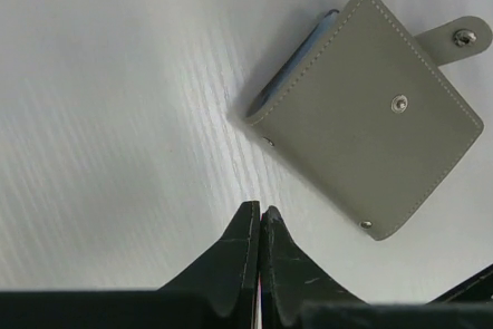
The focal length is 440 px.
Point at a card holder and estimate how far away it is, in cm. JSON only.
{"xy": [359, 110], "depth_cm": 20.3}
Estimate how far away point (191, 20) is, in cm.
19.0
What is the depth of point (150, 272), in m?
0.195
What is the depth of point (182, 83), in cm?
19.2
